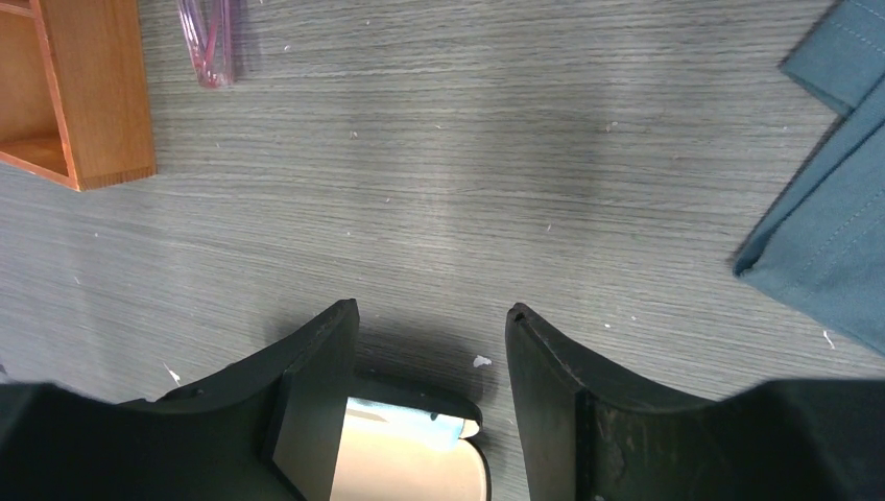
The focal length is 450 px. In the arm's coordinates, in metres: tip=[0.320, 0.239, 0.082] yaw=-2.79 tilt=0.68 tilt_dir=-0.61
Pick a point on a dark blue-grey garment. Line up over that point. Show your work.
Dark blue-grey garment: at (812, 253)
Spot straight below the gripper: (495, 250)
Error right in the picture ≈ 0.116 m
Error up in the picture ≈ 0.016 m
Picture right, in the arm's axes = (cos(yaw), sin(yaw)) = (cos(-2.79), sin(-2.79)) = (-0.939, -0.344)
Picture up, in the arm's axes = (-sin(yaw), cos(yaw)) = (0.344, -0.939)
Move = error right · picture right + error up · picture up = 0.116 · (-0.939, -0.344) + 0.016 · (0.344, -0.939) = (-0.103, -0.055) m
Target = tip + move = (0.320, 0.239) + (-0.103, -0.055) = (0.217, 0.184) m
Length of the move = √((-0.103)² + (-0.055)²) = 0.117 m
Lined up before the move (within 0.02 m)? 0.117 ≥ 0.02, so no
